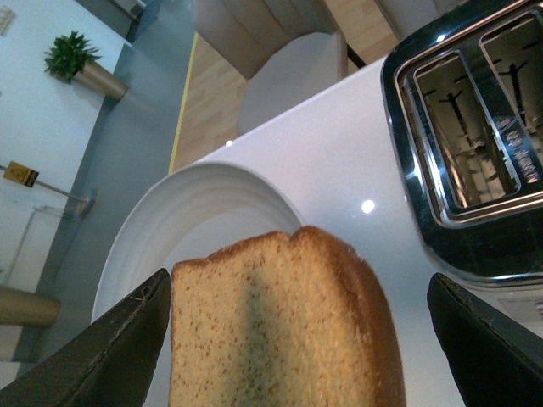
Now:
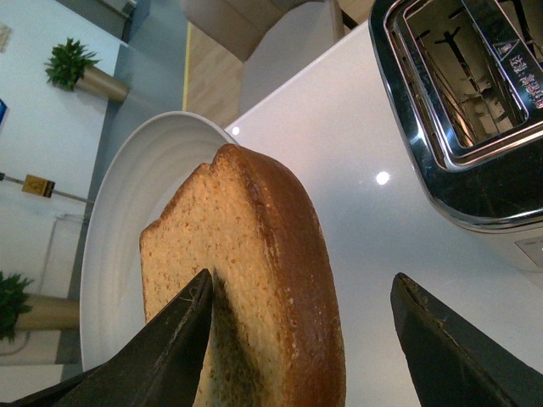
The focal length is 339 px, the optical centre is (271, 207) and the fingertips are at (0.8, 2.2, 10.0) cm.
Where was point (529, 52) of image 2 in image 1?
[522, 124]
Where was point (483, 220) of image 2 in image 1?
[471, 276]
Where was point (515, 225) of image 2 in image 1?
[500, 286]
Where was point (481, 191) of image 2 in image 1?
[472, 250]
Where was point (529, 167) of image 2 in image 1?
[516, 234]
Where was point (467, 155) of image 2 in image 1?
[462, 215]
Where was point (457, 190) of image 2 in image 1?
[451, 246]
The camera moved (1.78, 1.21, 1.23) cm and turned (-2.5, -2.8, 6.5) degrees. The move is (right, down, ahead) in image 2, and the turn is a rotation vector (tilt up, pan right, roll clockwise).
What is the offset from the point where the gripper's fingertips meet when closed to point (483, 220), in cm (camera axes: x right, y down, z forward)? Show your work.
Same point in image 1: (471, 276)
Lens distortion: small, but the point shifts too little to triangulate reliably
Depth by eye ≈ 19.0 cm
Right of the camera = (x − centre x) × depth ÷ focal length = (483 − 271) × 19.0 ÷ 339 = 11.9 cm
Down from the camera = (y − centre y) × depth ÷ focal length = (220 − 207) × 19.0 ÷ 339 = 0.7 cm
Offset = (right, down, depth) − fingertips = (11.9, 0.7, 19.0) − (0.8, 2.2, 10.0) = (11.1, -1.5, 9.0) cm
Would closing now pinch that exact spot? no
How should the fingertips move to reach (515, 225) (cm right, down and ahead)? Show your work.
Same point in image 1: (500, 286)
Lens distortion: small
Without the rotation = (500, 286) rotated by (2.5, 2.8, -6.5) degrees = (530, 245)
Shift in y = 245 − 225 = 20 px
Pixels from centre = 245 − 207 = 38 px
Depth = (focal length × move down − pixels from centre × move ahead) ÷ shift = (339 × 1.21 − 38 × 1.23) ÷ 20 = (410.19 − 46.74) ÷ 20 = 363.45 ÷ 20 = 18.2 cm
Right of the camera ≈ 13.3 cm
Down from the camera ≈ 1.0 cm
Offset = (right, down, depth) − fingertips = (13.3, 1.0, 18.2) − (0.8, 2.2, 10.0) = (12.5, -1.2, 8.2) cm
Would closing now pinch that exact spot? no
